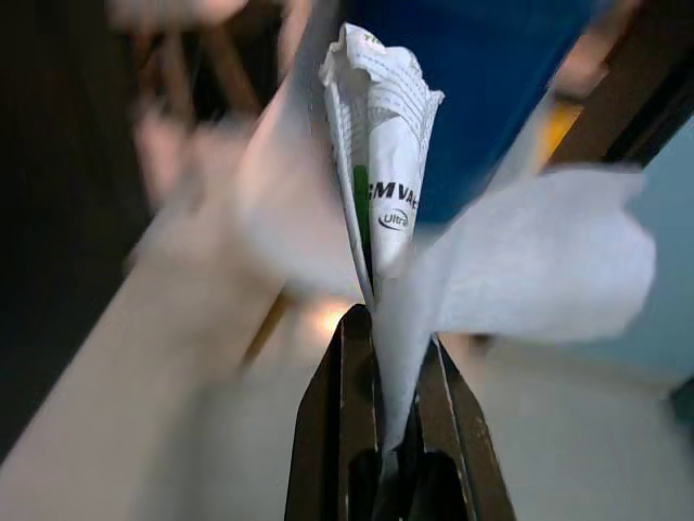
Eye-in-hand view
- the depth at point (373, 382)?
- 7.3 centimeters or so.
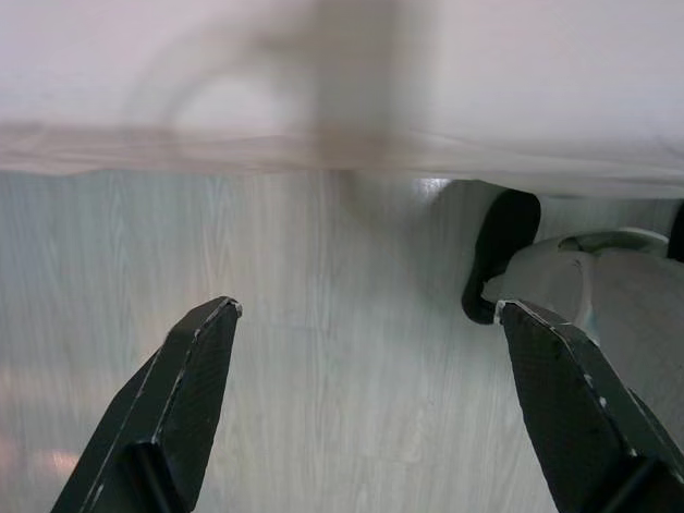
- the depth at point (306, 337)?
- 67.4 centimeters or so.
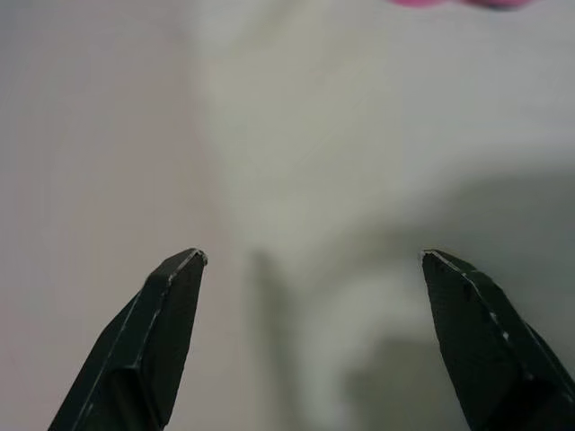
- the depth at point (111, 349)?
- 6.8 centimeters or so.
